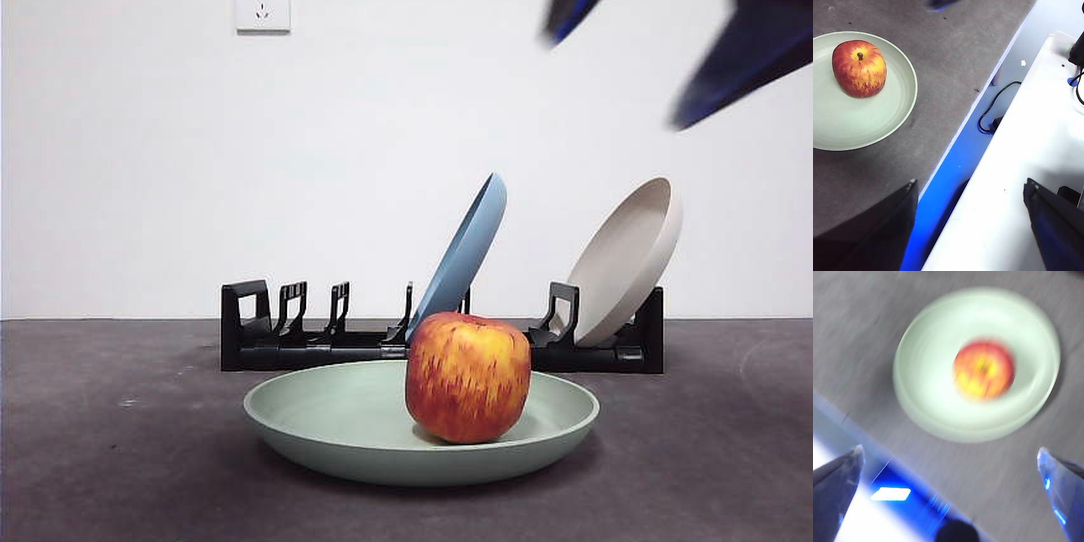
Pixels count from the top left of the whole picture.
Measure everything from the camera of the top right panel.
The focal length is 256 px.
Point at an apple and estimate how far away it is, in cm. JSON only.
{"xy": [859, 67], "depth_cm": 34.4}
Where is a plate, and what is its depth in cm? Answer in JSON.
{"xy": [894, 107], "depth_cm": 38.4}
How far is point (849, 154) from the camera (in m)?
0.355
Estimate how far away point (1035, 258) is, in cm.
34.0
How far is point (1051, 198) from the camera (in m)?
0.106
